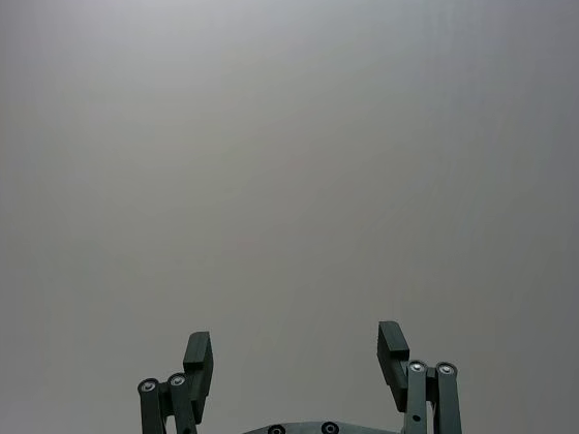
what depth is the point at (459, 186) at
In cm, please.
34.7 centimetres.
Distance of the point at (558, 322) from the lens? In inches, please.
12.6 inches.
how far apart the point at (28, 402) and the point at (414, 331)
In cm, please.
55.8 centimetres.
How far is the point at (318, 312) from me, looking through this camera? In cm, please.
40.1 centimetres.
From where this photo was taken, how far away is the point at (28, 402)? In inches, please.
22.7 inches.
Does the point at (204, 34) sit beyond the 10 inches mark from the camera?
Yes.
